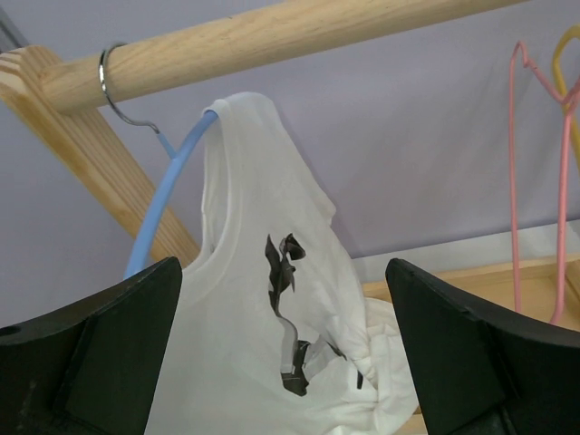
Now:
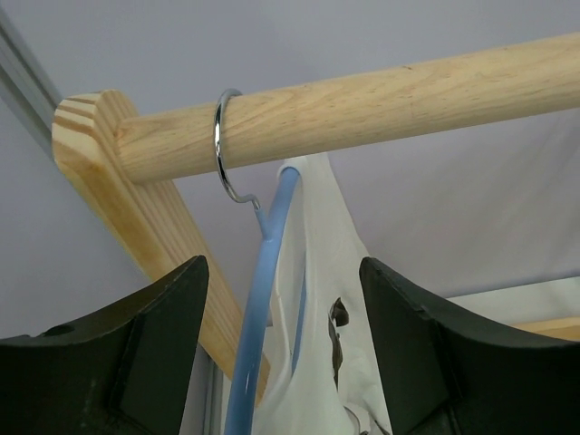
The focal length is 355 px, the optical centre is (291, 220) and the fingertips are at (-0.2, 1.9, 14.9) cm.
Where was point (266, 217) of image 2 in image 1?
[174, 143]
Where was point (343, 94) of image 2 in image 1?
[184, 39]
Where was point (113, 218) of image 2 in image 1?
[46, 137]
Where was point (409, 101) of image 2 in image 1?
[227, 41]
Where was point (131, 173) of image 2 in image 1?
[53, 104]
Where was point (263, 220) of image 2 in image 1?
[167, 143]
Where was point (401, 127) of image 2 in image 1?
[228, 61]
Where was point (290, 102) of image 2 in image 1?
[150, 48]
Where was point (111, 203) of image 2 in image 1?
[41, 125]
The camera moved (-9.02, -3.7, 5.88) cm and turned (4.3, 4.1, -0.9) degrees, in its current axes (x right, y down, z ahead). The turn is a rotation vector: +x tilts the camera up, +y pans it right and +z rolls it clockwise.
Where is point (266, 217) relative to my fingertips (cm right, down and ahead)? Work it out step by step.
In image 1: (174, 143)
Lens distortion: small
Without the rotation = (174, 143) rotated by (-4.3, -4.1, 0.9) degrees = (148, 167)
Parallax in x = 148 - 266 = -118 px
Pixels from centre = 148 - 291 = -143 px
Depth = (focal length * move right - pixels from centre * move ahead) / parallax = (355 * (-9.02) - (-143) * 5.88) / (-118) = (-3202.1 - (-840.84)) / (-118) = -2361.26 / (-118) = 20.0 cm
Right of the camera = (x - centre x) * depth / focal length = (266 - 291) * 20.0 / 355 = -1.4 cm
Down from the camera = (y - centre y) * depth / focal length = (217 - 220) * 20.0 / 355 = -0.2 cm
Offset = (right, down, depth) - fingertips = (-1.4, -0.2, 20.0) - (-0.2, 1.9, 14.9) = (-1.2, -2.1, 5.1) cm
If I closed now, would that point be between the fingertips? no
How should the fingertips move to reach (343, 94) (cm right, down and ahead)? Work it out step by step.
In image 1: (184, 39)
Lens distortion: small
Without the rotation = (184, 39) rotated by (-4.3, -4.1, 0.9) degrees = (163, 66)
Parallax in x = 163 - 343 = -180 px
Pixels from centre = 163 - 291 = -128 px
Depth = (focal length * move right - pixels from centre * move ahead) / parallax = (355 * (-9.02) - (-128) * 5.88) / (-180) = (-3202.1 - (-752.64)) / (-180) = -2449.46 / (-180) = 13.6 cm
Right of the camera = (x - centre x) * depth / focal length = (343 - 291) * 13.6 / 355 = 2.0 cm
Down from the camera = (y - centre y) * depth / focal length = (94 - 220) * 13.6 / 355 = -4.8 cm
Offset = (right, down, depth) - fingertips = (2.0, -4.8, 13.6) - (-0.2, 1.9, 14.9) = (2.2, -6.7, -1.3) cm
If I closed now, would that point be between the fingertips? no
